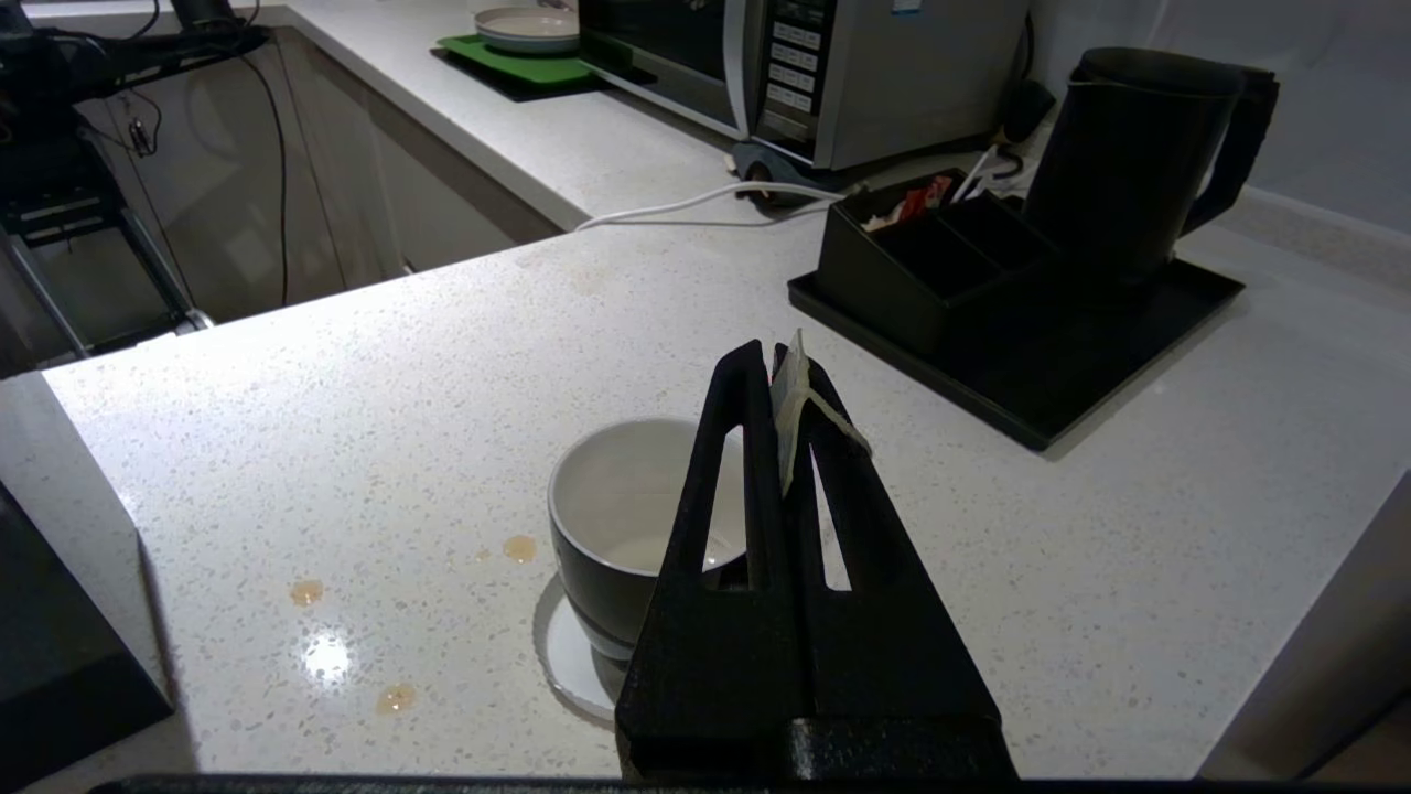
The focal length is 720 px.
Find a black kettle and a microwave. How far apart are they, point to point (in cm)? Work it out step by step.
Black kettle: pixel (1153, 103), depth ≈ 52.5 cm
Microwave: pixel (850, 81), depth ≈ 71.1 cm
Difference in the image plane ≈ 21.2 cm
Depth difference = 71.1 − 52.5 = 18.6 cm
Total distance = √(difference in the image plane² + depth difference²) = √(21.2² + 18.6²) = 28.2 cm
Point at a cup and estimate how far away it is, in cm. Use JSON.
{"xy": [620, 475], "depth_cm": 33.6}
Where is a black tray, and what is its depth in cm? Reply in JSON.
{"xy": [1031, 378], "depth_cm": 52.9}
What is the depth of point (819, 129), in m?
0.732
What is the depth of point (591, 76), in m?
1.031
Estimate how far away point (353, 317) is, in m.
0.546
